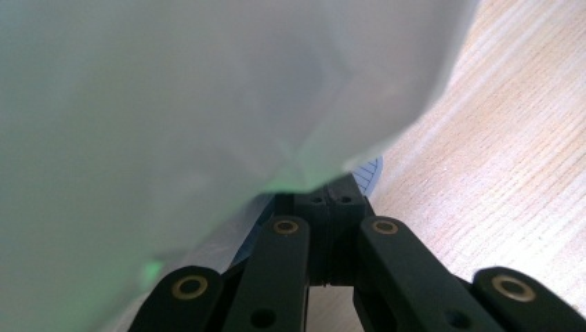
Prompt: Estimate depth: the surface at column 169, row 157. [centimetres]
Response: 12.7

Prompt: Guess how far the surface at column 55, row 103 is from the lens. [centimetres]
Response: 13.3

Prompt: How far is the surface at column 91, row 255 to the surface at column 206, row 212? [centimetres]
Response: 4.6

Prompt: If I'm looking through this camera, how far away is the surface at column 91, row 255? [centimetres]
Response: 11.4

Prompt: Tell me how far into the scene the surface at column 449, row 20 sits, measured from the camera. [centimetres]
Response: 12.9

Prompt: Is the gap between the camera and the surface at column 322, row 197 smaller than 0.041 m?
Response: No.

